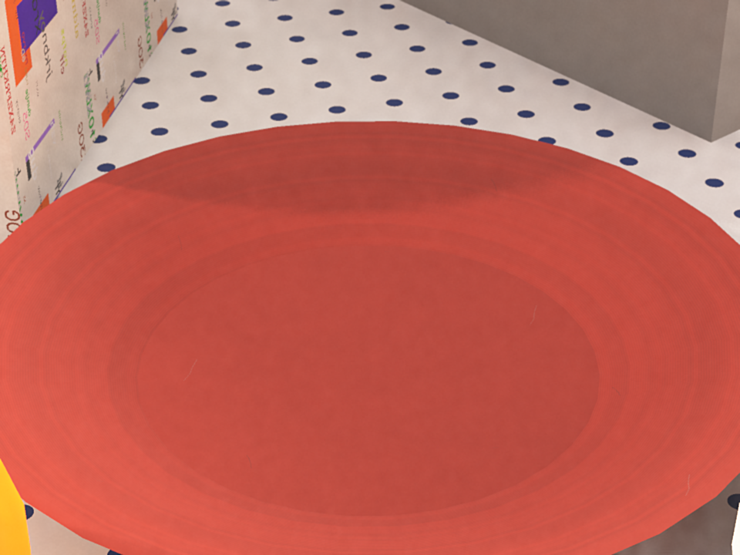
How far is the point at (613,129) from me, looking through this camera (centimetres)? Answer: 47.8
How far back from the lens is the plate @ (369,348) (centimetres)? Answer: 37.5
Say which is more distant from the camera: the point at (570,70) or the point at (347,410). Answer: point at (570,70)
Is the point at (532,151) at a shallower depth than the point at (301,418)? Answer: No.
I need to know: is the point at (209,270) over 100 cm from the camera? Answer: No.
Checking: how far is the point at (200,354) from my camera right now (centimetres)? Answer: 37.3
